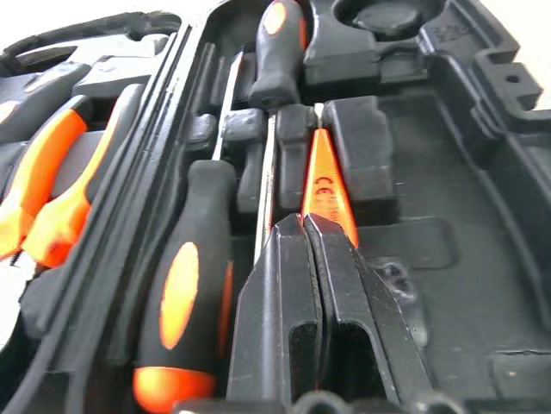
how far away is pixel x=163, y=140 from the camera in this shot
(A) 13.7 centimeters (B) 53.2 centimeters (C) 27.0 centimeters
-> (A) 13.7 centimeters
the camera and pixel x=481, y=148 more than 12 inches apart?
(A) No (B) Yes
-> (A) No
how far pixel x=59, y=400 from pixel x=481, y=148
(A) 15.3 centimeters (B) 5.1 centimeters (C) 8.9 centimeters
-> (A) 15.3 centimeters
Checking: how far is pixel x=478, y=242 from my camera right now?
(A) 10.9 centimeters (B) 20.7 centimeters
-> (A) 10.9 centimeters
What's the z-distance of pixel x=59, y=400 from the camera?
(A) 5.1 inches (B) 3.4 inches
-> (B) 3.4 inches
